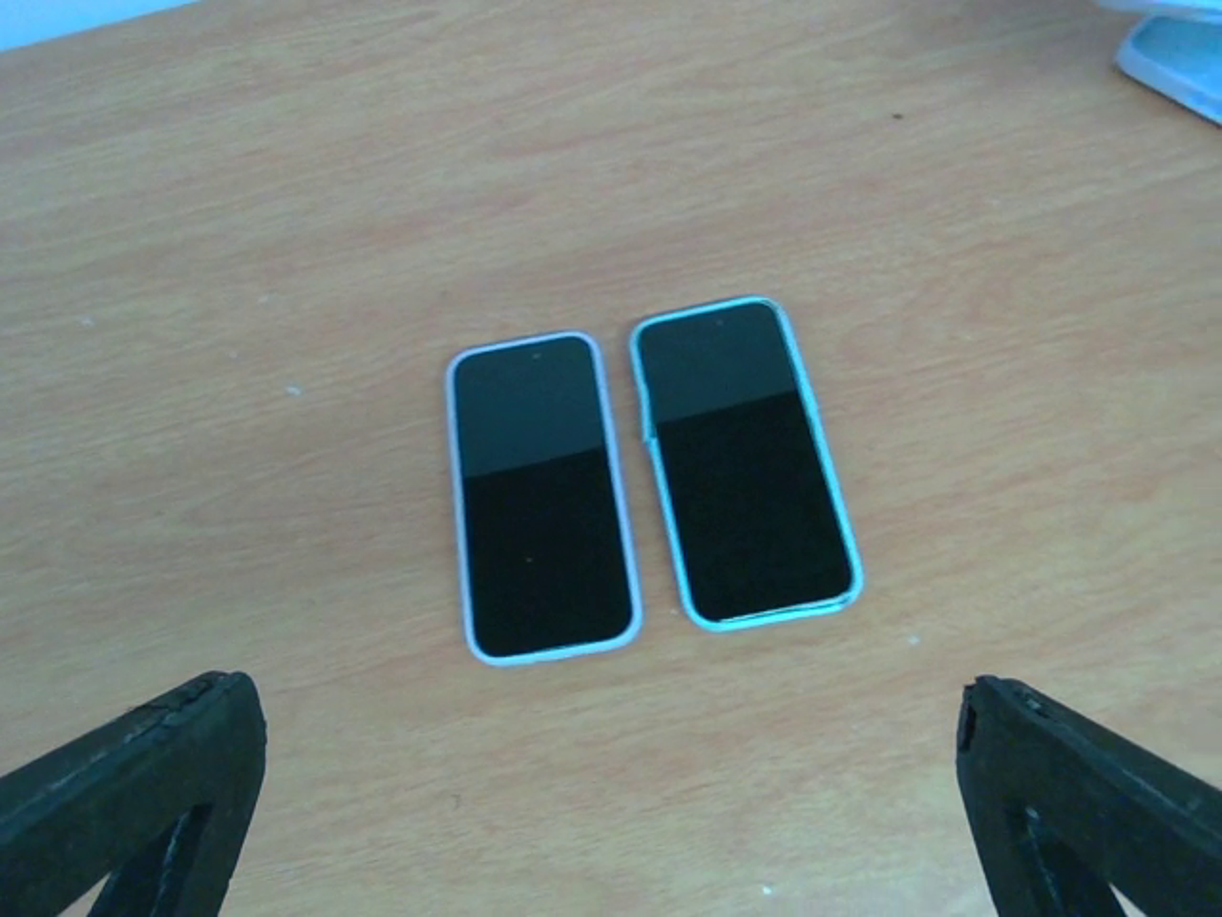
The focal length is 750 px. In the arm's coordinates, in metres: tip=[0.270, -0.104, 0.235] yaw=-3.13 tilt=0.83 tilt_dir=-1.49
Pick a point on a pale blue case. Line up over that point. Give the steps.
Pale blue case: at (846, 600)
Spot straight below the gripper: (650, 740)
Gap right in the image: about 0.082 m
Gap up in the image: about 0.054 m
Image right, in the arm's axes = (cos(yaw), sin(yaw)) = (cos(-3.13), sin(-3.13)) = (-1.000, -0.012)
Image up, in the arm's axes = (-sin(yaw), cos(yaw)) = (0.012, -1.000)
Move = gap right * image right + gap up * image up = 0.082 * (-1.000, -0.012) + 0.054 * (0.012, -1.000) = (-0.081, -0.055) m
Target = tip + move = (0.270, -0.104) + (-0.081, -0.055) = (0.189, -0.159) m
Distance to move = sqrt((-0.081)^2 + (-0.055)^2) = 0.098 m
Lined up before moving (within 0.02 m)? 0.098 >= 0.02, so no
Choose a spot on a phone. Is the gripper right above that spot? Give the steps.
Phone: at (753, 507)
Spot straight below the gripper: (650, 740)
Gap right in the image: about 0.045 m
Gap up in the image: about 0.095 m
Image right, in the arm's axes = (cos(yaw), sin(yaw)) = (cos(-3.13), sin(-3.13)) = (-1.000, -0.012)
Image up, in the arm's axes = (-sin(yaw), cos(yaw)) = (0.012, -1.000)
Move = gap right * image right + gap up * image up = 0.045 * (-1.000, -0.012) + 0.095 * (0.012, -1.000) = (-0.044, -0.096) m
Target = tip + move = (0.270, -0.104) + (-0.044, -0.096) = (0.226, -0.200) m
Distance to move = sqrt((-0.044)^2 + (-0.096)^2) = 0.106 m
Lined up (within 0.02 m)? 0.106 >= 0.02, so no
